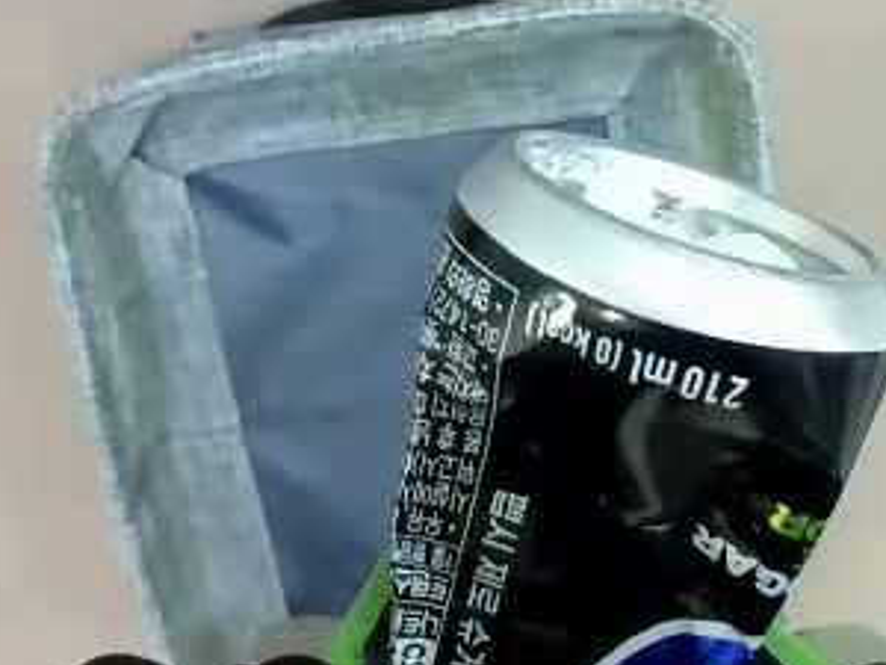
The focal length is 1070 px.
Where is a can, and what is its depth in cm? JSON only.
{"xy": [660, 353], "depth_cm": 9.6}
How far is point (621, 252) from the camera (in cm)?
9.8
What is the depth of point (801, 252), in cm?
10.8
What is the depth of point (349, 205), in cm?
38.3
